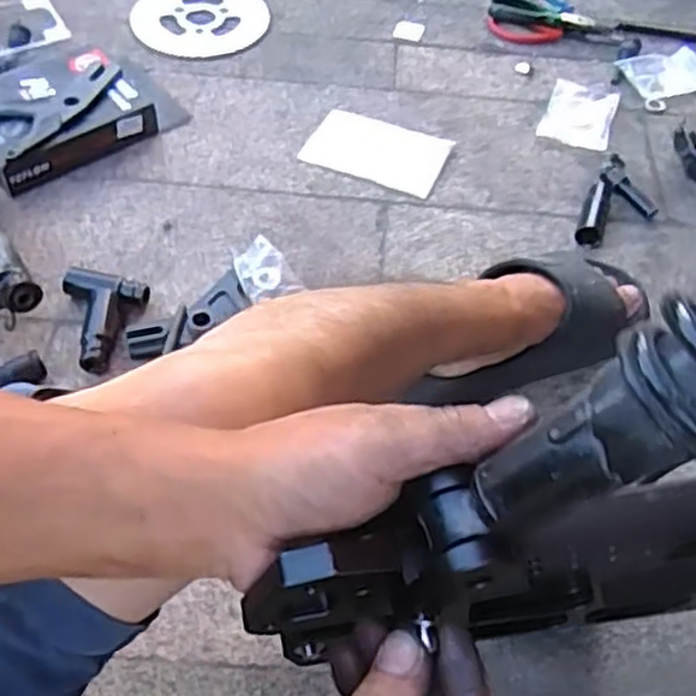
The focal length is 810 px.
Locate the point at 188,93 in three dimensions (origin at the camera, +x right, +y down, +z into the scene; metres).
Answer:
(-0.183, -0.291, 0.939)

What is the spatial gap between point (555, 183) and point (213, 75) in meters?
0.418

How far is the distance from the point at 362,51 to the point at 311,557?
0.867 meters

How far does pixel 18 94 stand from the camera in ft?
2.797

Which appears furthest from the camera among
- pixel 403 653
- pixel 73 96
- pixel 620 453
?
pixel 73 96

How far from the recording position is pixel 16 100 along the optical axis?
2.775ft

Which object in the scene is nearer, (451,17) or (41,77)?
(41,77)

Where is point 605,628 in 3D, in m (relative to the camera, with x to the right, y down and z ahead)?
(0.185, 0.202, 0.573)

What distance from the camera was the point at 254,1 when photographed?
1.057 meters

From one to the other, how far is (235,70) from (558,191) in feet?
1.333

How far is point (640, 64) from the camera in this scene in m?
1.014

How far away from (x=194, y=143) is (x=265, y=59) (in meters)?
0.170

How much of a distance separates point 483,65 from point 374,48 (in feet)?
0.446

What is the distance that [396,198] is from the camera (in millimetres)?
856

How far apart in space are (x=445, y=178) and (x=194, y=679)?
22.39 inches

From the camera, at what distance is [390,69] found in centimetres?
99.3

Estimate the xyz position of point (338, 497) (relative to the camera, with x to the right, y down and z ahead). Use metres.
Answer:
(-0.003, 0.050, 0.265)

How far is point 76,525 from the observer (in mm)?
286

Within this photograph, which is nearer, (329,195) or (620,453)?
(620,453)

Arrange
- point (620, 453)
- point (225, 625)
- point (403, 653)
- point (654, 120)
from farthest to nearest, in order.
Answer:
point (654, 120), point (225, 625), point (403, 653), point (620, 453)

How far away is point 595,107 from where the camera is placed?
965 millimetres

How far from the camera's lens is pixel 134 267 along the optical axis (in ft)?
2.555

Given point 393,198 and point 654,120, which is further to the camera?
point 654,120
